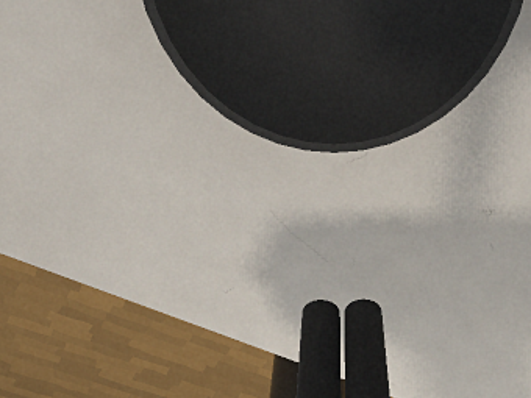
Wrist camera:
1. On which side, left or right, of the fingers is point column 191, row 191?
left
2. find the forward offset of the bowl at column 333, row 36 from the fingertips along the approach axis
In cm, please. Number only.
6.8
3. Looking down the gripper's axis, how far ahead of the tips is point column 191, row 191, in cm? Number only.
7.2
